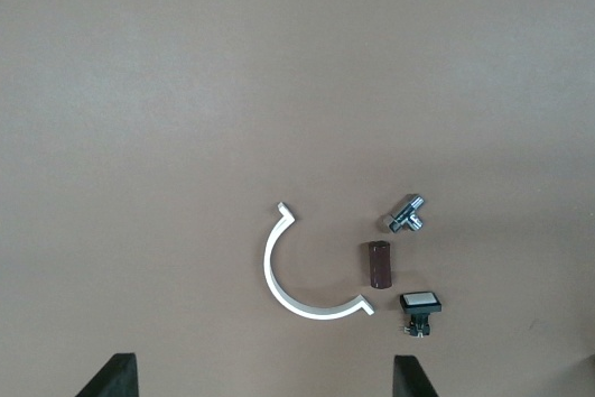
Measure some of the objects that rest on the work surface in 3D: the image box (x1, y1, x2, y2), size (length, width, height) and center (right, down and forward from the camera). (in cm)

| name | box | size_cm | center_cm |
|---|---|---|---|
| metal T-shaped connector | [383, 194, 425, 233] | [4.7, 4.7, 1.6] | [14.4, 2.1, 59.2] |
| dark brown cylinder | [369, 241, 392, 289] | [6.2, 2.9, 2.2] | [11.3, 9.0, 60.1] |
| white curved plastic part | [263, 202, 374, 321] | [19.6, 9.4, 2.0] | [0.8, 10.7, 60.3] |

